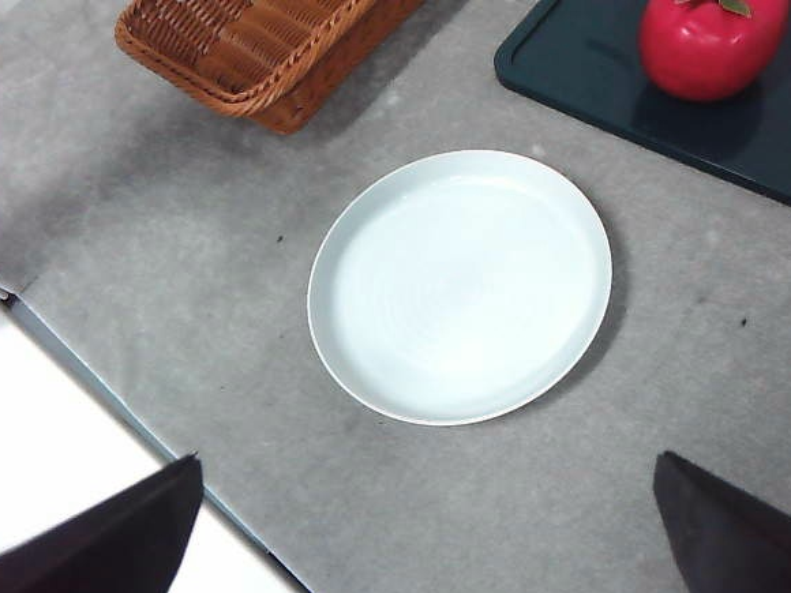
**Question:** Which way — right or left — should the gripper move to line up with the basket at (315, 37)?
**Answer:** left

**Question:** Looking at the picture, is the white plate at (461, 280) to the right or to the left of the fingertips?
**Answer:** right

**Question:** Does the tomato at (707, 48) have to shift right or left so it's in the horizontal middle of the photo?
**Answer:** left

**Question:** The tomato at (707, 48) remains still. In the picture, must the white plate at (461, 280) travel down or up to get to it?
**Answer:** up

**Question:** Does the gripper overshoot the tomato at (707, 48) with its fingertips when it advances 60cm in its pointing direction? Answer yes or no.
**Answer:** yes

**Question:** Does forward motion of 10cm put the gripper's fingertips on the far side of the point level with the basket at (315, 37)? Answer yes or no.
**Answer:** no

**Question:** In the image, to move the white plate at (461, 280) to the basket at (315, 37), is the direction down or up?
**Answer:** up

